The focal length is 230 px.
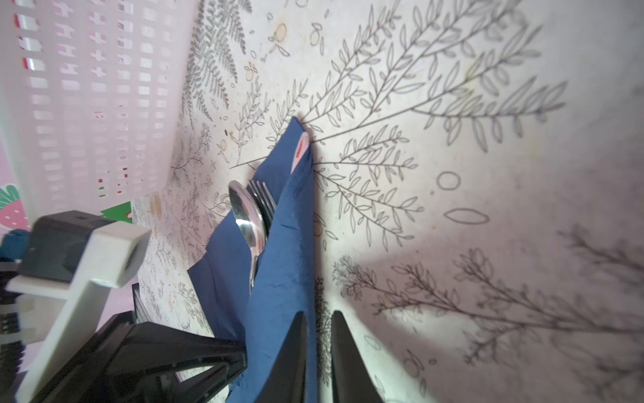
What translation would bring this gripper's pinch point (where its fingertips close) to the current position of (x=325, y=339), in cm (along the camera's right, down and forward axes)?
(0.4, 1.8, 2.1)

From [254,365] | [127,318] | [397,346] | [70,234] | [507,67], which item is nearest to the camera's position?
[507,67]

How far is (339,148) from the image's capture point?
3.91 inches

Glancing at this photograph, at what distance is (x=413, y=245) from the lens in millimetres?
81

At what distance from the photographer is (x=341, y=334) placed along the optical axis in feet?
0.254

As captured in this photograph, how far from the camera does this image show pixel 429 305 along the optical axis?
79mm

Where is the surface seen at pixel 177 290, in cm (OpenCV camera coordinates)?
(-18.7, 11.6, 29.9)

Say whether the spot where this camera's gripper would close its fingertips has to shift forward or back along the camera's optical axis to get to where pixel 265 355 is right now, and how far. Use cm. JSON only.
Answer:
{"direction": "forward", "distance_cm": 4.2}

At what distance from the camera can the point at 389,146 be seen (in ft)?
0.275

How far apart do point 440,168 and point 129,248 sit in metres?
0.162

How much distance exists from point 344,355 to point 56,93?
8.72 inches

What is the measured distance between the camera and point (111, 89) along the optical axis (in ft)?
0.555

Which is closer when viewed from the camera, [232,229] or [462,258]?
[462,258]

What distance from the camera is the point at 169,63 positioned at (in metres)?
0.190

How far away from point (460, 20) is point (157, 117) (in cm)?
24.6

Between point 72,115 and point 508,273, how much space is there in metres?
0.260

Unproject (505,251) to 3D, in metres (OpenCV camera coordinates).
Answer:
(0.053, 0.014, 0.063)

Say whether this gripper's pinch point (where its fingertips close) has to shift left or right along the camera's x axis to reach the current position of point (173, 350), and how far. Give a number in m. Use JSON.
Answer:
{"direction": "left", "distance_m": 0.095}

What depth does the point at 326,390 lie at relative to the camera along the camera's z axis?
118mm

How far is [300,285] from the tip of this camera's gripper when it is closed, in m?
0.021

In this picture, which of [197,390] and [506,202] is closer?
[506,202]

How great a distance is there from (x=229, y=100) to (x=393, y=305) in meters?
0.156

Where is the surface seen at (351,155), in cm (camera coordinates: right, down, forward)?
(1.4, -1.6, 9.5)

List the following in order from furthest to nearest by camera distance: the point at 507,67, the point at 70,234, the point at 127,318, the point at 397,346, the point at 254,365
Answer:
the point at 127,318 → the point at 254,365 → the point at 70,234 → the point at 397,346 → the point at 507,67

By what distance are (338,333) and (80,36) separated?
0.698 ft

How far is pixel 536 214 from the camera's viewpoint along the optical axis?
5.9cm

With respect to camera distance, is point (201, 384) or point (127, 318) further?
point (127, 318)
